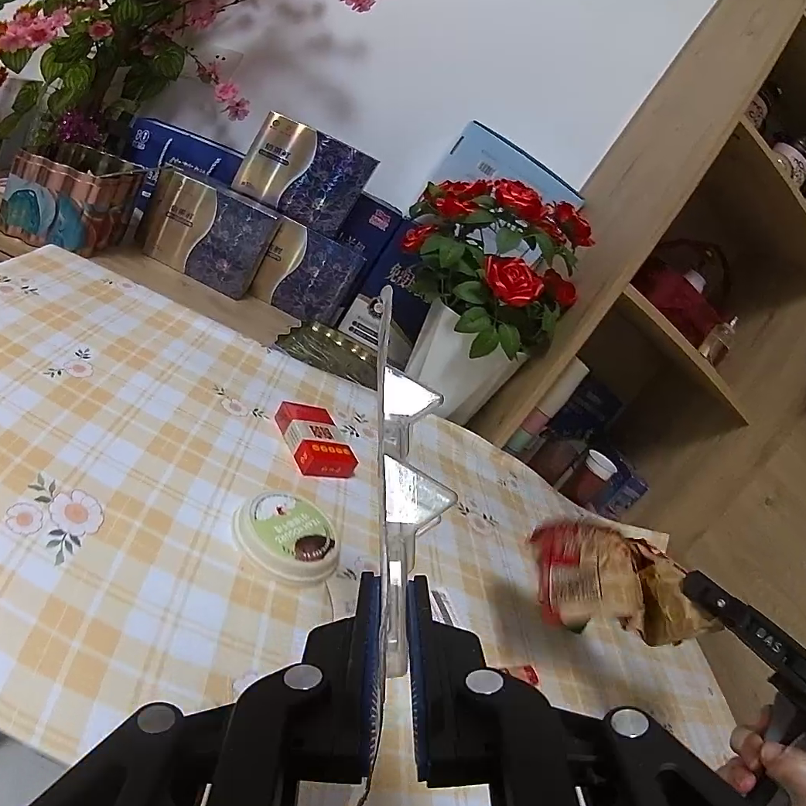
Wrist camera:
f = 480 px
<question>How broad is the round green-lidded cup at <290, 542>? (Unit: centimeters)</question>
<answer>8.3 centimeters</answer>
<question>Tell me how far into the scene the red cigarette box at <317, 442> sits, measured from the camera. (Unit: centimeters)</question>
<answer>45.5 centimeters</answer>
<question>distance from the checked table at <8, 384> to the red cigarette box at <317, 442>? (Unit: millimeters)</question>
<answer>297 millimeters</answer>
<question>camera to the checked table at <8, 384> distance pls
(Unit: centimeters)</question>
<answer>29.8 centimeters</answer>
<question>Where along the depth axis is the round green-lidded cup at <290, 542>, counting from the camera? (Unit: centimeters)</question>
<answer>34.1 centimeters</answer>
